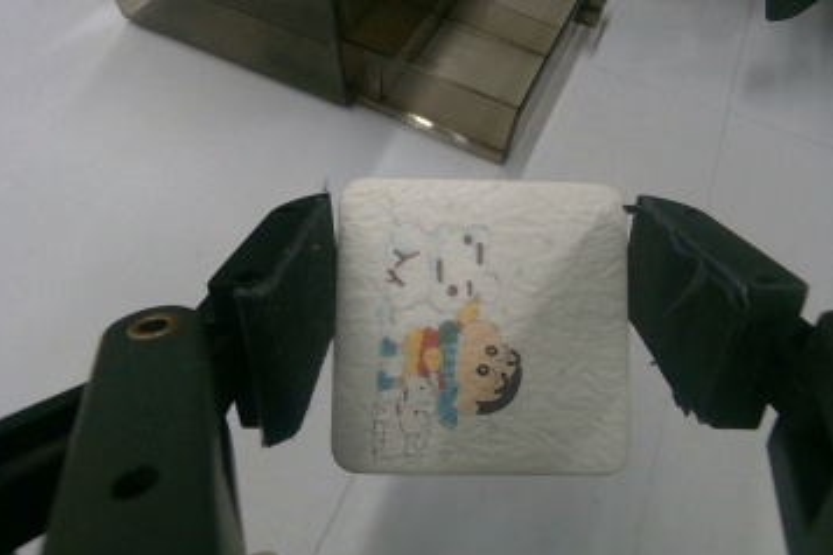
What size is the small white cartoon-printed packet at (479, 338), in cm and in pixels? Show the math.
Actual span: about 5.1 cm
Endpoints: (479, 183), (479, 472)
Span in pixels = 472 - 183 = 289 px
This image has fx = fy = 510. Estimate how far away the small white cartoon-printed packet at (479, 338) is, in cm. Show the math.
Distance = focal length * actual span / span in pixels = 510 * 5.1 / 289 = 9.0 cm
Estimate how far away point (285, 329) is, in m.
0.073
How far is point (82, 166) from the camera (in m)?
0.218
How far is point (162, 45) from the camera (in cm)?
25.5
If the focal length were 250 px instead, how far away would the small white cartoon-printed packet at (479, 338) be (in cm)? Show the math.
Distance = focal length * actual span / span in pixels = 250 * 5.1 / 289 = 4.4 cm
